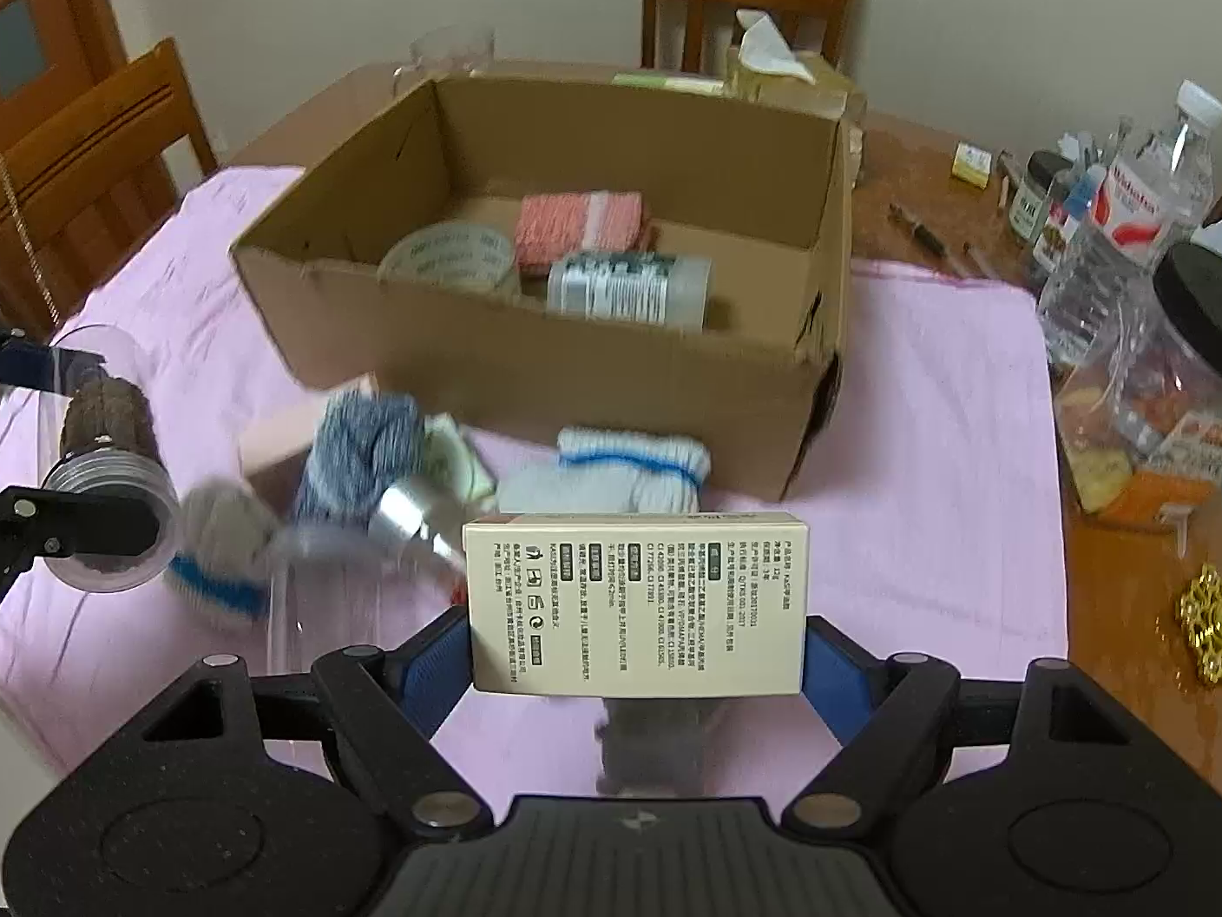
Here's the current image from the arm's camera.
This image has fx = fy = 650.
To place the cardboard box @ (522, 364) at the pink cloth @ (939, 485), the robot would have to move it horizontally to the right in the image.
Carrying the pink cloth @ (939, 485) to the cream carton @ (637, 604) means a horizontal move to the left in the frame.
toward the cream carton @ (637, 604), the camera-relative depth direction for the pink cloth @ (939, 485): closer
